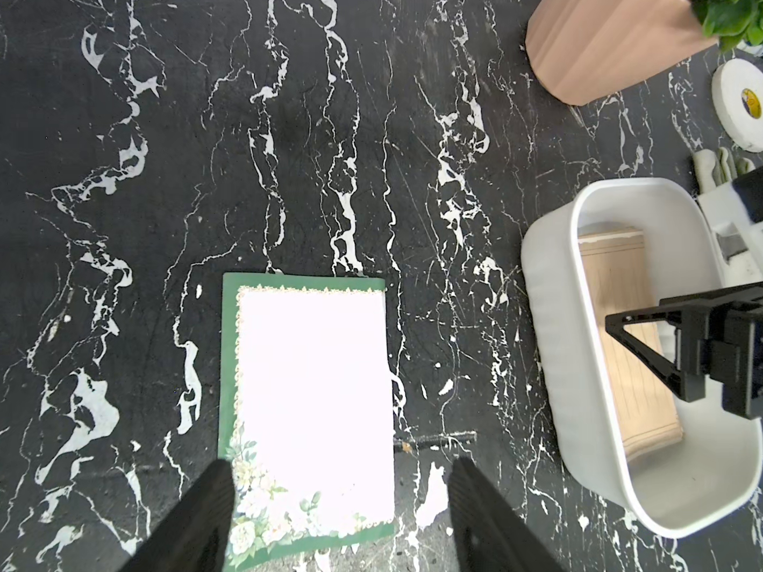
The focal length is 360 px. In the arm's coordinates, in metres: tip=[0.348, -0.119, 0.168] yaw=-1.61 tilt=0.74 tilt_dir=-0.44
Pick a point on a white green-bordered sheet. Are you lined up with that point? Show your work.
White green-bordered sheet: at (306, 426)
Going straight down, the gripper lands at: (266, 404)
Gap right in the picture ~ 0.027 m
Gap up in the picture ~ -0.014 m
Picture right, in the arm's axes = (cos(yaw), sin(yaw)) = (cos(-1.61), sin(-1.61)) = (-0.039, -0.999)
Picture up, in the arm's axes = (-sin(yaw), cos(yaw)) = (0.999, -0.039)
Move = gap right * picture right + gap up * picture up = 0.027 * (-0.039, -0.999) + (-0.014) * (0.999, -0.039) = (-0.015, -0.026) m
Target = tip + move = (0.348, -0.119) + (-0.015, -0.026) = (0.333, -0.145) m
Distance to move = sqrt((-0.015)**2 + (-0.026)**2) = 0.030 m
Lined up (within 0.02 m)? 0.030 >= 0.02, so no
